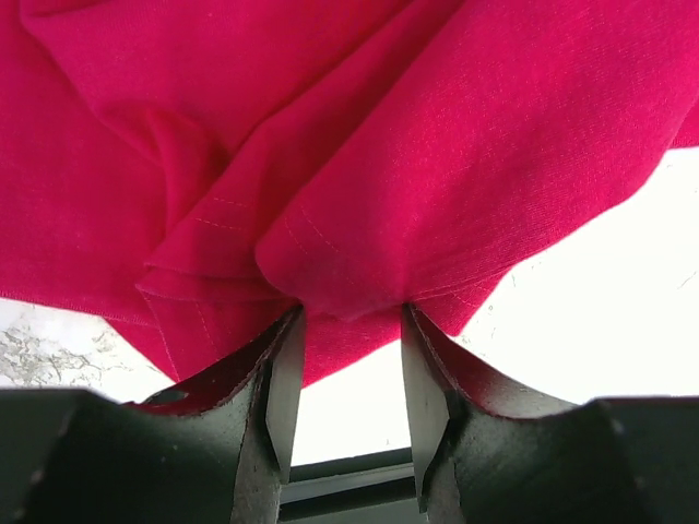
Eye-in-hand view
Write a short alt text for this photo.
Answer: A robot gripper's two jaws reach toward rumpled red fabric on a pale surface.
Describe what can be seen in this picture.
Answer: A crumpled piece of red cloth with stitched edges lies on a white surface with some grey marbling, with the two dark jaws of a gripper at the bottom of the view.
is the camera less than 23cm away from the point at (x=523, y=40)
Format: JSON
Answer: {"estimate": true}
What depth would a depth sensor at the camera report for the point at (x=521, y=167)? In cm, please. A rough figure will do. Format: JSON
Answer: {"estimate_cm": 11}
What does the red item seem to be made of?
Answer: Soft woven or knitted fabric
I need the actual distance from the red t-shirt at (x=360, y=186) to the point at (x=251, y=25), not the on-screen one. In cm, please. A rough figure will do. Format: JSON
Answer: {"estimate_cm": 5}
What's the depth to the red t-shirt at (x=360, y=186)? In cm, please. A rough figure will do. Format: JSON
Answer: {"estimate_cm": 11}
